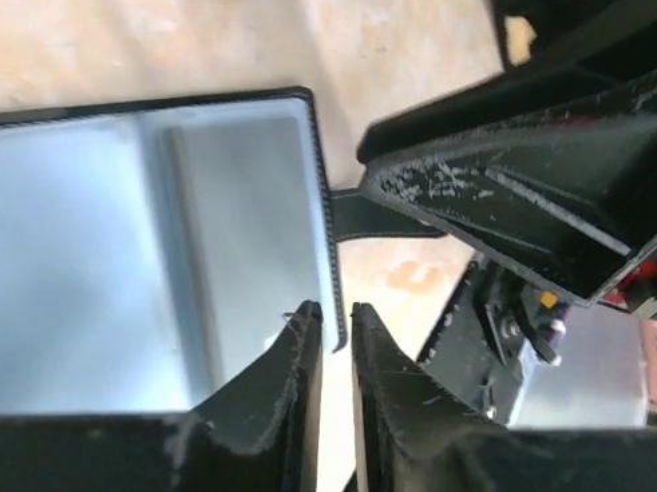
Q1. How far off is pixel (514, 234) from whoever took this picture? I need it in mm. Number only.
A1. 176

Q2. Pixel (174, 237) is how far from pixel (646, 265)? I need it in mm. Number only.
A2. 137

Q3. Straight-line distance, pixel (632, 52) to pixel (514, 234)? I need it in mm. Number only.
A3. 60

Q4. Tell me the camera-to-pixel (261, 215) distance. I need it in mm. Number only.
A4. 190

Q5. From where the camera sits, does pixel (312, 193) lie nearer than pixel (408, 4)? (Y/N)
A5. Y

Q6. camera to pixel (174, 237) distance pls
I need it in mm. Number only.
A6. 161

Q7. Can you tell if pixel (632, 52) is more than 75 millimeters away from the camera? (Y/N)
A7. Y

